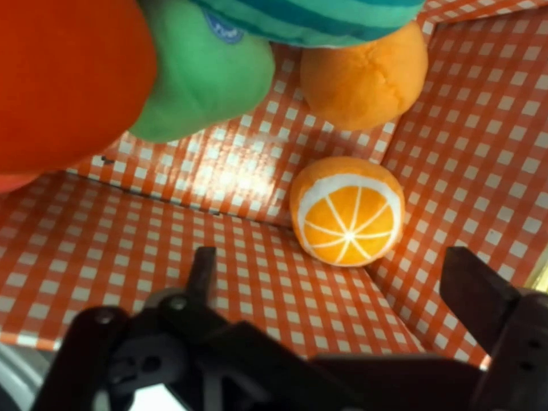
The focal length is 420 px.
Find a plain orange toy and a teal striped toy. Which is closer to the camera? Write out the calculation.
Plain orange toy: at (365, 80), depth ≈ 17.7 cm
Teal striped toy: at (325, 17), depth ≈ 13.0 cm
Comparison: 13.0 < 17.7
Answer: teal striped toy
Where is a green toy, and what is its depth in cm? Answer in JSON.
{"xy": [210, 75], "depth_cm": 14.4}
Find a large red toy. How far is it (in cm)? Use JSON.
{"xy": [11, 80], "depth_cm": 8.6}
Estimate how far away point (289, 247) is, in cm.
22.6
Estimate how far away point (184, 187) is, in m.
0.22
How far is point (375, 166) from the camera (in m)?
0.20
